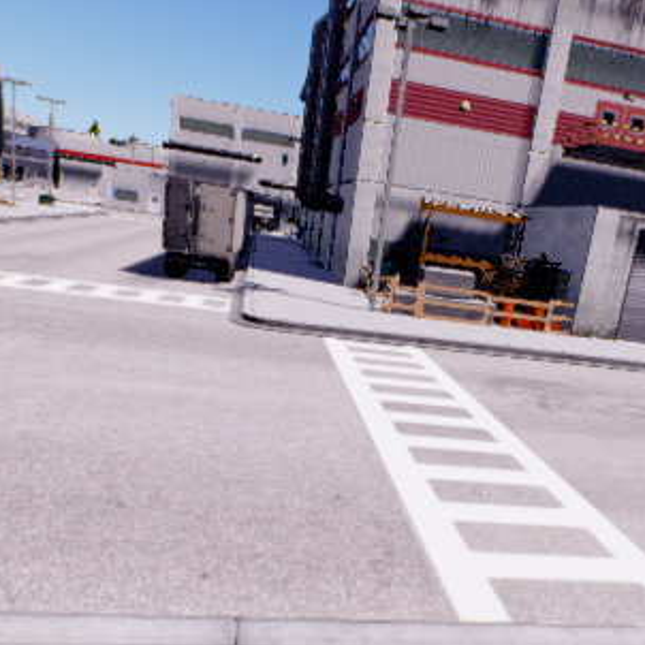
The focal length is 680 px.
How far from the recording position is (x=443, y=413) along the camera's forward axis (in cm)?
1336

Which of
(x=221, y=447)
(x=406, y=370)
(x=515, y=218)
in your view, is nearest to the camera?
(x=221, y=447)

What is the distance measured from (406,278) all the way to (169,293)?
12701mm

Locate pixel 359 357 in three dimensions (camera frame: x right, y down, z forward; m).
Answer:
(1.04, 0.99, 17.88)

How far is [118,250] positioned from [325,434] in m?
29.5

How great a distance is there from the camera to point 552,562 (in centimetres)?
738

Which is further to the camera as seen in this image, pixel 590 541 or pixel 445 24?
pixel 445 24

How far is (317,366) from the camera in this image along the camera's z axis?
639 inches

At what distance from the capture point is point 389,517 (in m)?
8.17

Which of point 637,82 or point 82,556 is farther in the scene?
point 637,82

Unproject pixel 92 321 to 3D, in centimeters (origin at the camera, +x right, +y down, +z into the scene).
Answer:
(-574, 9, 1823)

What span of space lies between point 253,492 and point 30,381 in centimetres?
566

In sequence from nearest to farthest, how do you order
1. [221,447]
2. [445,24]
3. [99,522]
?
[99,522]
[221,447]
[445,24]

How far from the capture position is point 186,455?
31.3 feet

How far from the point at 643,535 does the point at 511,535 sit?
1975mm

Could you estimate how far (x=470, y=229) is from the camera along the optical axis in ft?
109

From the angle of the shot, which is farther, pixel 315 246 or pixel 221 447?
pixel 315 246

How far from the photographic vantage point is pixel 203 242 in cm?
2847

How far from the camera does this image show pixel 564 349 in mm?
22302

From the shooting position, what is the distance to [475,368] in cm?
1841

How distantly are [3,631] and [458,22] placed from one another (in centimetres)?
3218

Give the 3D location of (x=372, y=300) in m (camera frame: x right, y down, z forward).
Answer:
(1.93, -0.71, 25.19)

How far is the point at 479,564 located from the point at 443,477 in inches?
104
